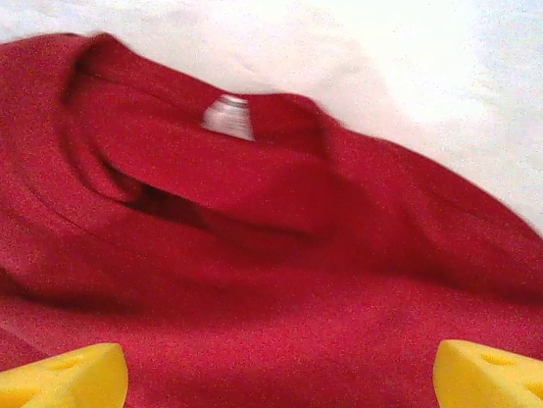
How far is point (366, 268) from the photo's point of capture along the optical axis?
20.0 cm

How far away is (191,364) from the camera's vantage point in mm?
185

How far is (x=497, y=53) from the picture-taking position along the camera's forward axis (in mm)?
214

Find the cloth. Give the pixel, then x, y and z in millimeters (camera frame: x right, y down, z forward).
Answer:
(287,304), at (8, 52, 198)

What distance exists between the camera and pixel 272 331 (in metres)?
0.191

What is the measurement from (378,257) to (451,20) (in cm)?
14.4

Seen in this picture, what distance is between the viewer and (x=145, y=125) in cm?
20.5

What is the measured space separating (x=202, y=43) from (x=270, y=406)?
8.94 inches

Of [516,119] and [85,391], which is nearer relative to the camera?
[85,391]

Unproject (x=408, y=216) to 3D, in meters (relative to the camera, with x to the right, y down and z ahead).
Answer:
(0.068, 0.006, 0.191)

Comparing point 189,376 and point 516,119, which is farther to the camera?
point 516,119

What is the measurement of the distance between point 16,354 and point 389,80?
270mm

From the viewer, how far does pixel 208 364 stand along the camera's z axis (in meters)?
0.185

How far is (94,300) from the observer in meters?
0.204

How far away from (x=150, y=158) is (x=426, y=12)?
18.0cm

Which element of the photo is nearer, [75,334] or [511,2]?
[75,334]

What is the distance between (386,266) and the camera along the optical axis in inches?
7.78

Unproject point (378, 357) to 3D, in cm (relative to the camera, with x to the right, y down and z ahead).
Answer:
(5.3, 7.5, 18.6)
